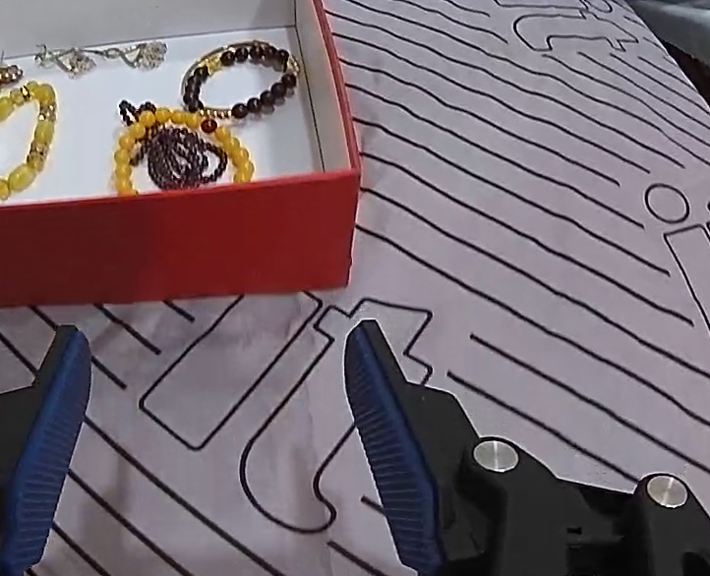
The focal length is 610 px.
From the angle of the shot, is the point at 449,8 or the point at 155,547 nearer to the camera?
the point at 155,547

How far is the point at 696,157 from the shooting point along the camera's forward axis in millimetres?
296

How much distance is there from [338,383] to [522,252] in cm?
9.8

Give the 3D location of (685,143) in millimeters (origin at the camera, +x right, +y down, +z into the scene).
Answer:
(191, -71, 302)

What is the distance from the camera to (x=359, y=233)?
254 millimetres

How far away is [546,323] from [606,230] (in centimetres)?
6.1

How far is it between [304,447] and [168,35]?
244mm

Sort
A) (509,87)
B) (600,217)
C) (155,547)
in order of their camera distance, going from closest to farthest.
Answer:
(155,547) < (600,217) < (509,87)

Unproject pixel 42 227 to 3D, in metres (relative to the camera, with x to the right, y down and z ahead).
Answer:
(-0.101, -0.018, 0.179)

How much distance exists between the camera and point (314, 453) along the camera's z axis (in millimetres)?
206

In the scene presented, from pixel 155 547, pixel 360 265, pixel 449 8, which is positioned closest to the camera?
pixel 155 547

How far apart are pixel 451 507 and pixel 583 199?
22.5 centimetres

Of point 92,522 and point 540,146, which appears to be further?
point 540,146

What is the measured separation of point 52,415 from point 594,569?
8.8 centimetres

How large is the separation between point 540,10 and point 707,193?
16.6 cm

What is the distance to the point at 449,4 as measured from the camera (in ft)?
1.15

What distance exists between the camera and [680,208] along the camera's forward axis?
0.896 ft

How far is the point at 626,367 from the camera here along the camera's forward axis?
0.23 meters

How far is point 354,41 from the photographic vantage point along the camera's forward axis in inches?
12.66

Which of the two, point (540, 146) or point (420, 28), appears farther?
point (420, 28)

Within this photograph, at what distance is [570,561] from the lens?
0.08 meters

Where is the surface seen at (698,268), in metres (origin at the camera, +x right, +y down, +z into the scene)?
(0.163, -0.002, 0.254)

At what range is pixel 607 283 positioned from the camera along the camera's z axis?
9.77 inches
